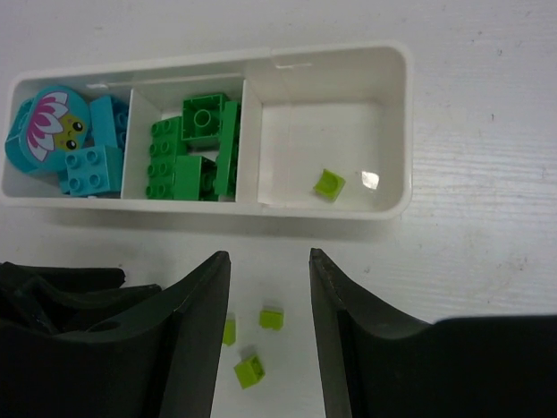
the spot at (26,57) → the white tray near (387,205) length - 366 mm
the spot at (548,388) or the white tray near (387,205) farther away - the white tray near (387,205)
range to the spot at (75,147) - 258 mm
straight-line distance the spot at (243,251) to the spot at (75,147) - 145 mm
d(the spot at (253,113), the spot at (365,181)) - 90 mm
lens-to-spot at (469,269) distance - 223 mm
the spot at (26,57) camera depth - 340 mm
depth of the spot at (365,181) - 243 mm
